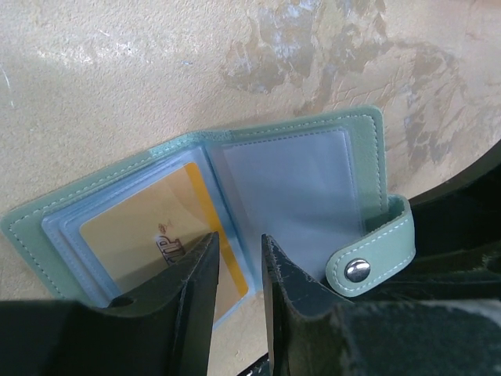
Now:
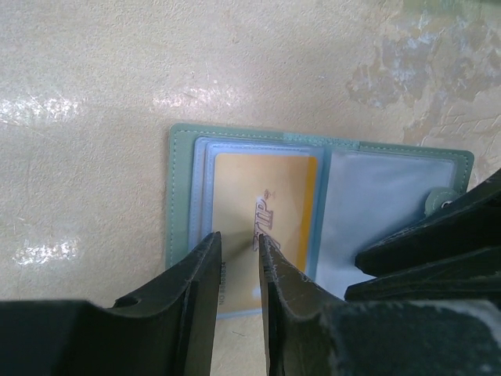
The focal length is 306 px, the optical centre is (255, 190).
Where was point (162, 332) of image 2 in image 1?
on the gripper
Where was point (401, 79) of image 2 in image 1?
[286, 55]
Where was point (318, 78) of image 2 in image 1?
[180, 66]
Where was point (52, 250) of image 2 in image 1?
out of view
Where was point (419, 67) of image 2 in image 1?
[303, 39]
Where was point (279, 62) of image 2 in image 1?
[120, 49]
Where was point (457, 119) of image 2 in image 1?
[349, 93]
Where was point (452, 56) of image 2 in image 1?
[338, 23]
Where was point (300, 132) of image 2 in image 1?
[168, 137]
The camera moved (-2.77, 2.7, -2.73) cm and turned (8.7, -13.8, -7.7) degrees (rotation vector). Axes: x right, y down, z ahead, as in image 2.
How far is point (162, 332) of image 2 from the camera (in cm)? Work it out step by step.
Same point in image 1: it moves with the camera, so can't triangulate
Depth ≈ 5.6 cm
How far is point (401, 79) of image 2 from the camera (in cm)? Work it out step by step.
Same point in image 1: (286, 55)
Lens distortion: small
Corrected for the turn = (286, 55) rotated by (-8.7, 13.8, 7.7) degrees = (375, 111)
Shift in y = 111 - 79 = 32 px
Pixels from centre = 111 - 190 = -79 px
Depth = (focal length · move down - pixels from centre · move ahead) / shift = (306 · 2.7 - (-79) · (-2.73)) / 32 = (826.2 - 215.67) / 32 = 610.53 / 32 = 19.1 cm
